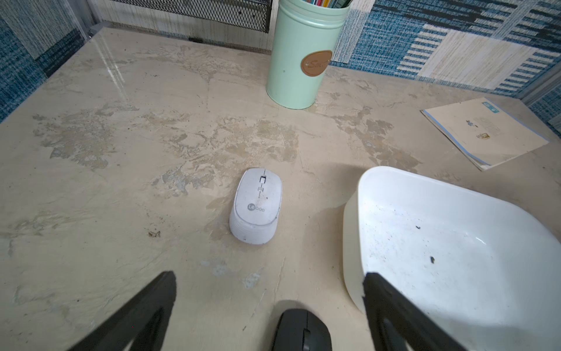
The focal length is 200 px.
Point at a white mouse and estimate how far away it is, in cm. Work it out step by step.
Location: (256, 208)
Edges: (247, 242), (266, 170)
Span in the image = sqrt((266 - 247)^2 + (242 - 170)^2) = 74 px
True span: about 9.1 cm
Distance = focal length * true span / span in the image = 200 * 9.1 / 74 = 24.6 cm
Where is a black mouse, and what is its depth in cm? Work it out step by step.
Location: (302, 333)
Edges: (276, 329), (328, 329)
Span in the image = 328 - 276 = 52 px
True span: about 5.0 cm
Distance = focal length * true span / span in the image = 200 * 5.0 / 52 = 19.2 cm
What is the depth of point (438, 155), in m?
0.37
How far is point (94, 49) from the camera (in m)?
0.38
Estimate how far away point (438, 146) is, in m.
0.39
